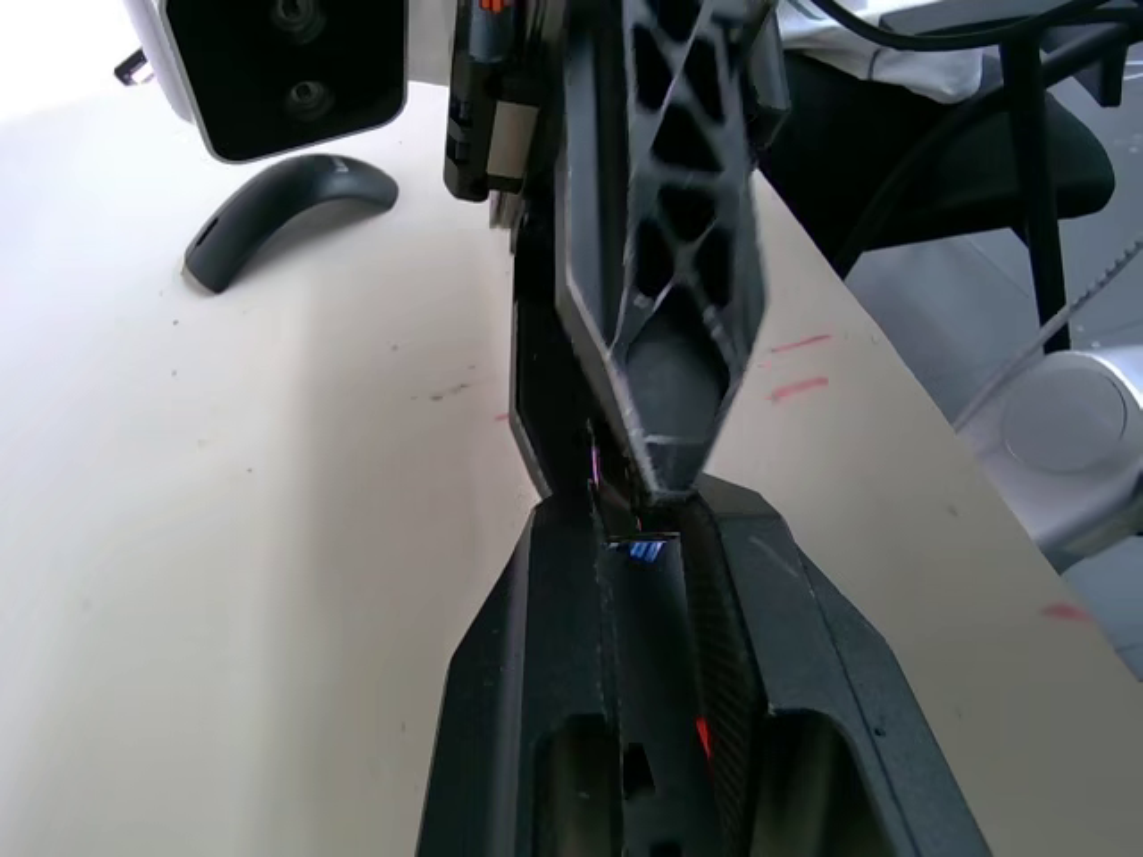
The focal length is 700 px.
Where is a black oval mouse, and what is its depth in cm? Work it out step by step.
Location: (299, 183)
Edges: (187, 259), (372, 167)
Span in the image = sqrt((372 - 187)**2 + (259 - 167)**2) = 207 px
Physical span ~ 10.1 cm
Depth = focal length * physical span / span in the image = 700 * 10.1 / 207 = 34.2 cm
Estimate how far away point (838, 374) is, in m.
0.235
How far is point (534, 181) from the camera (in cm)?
12.4
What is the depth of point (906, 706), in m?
0.061
